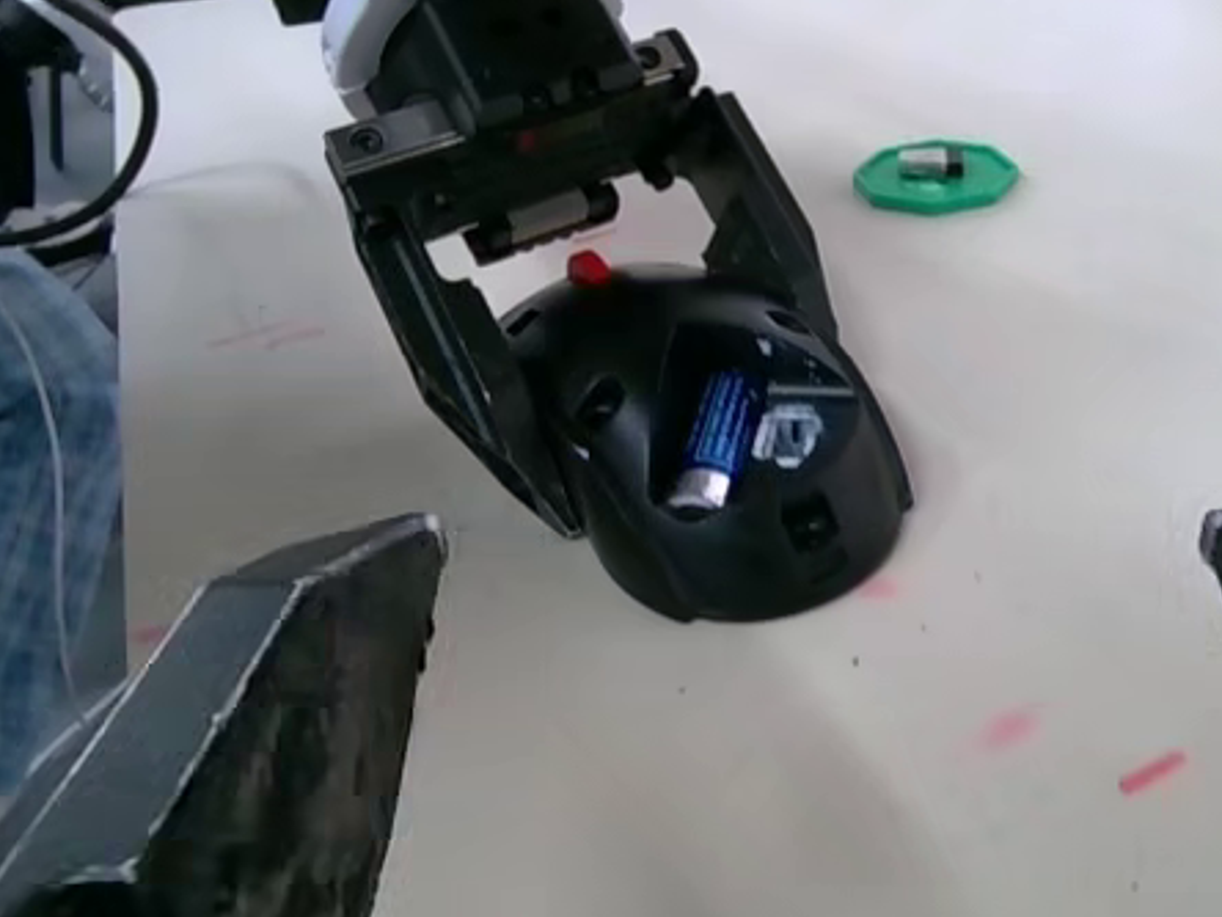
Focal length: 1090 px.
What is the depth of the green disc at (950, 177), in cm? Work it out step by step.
True size ≈ 4.6 cm
Edges: (854, 177), (1019, 177)
Size in pixels = 1019 − 854 = 165 px
Depth = focal length × true size ÷ size in pixels = 1090 × 4.6 ÷ 165 = 30.4 cm
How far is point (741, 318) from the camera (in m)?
0.202
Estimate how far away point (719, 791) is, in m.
0.151
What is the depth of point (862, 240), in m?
0.286
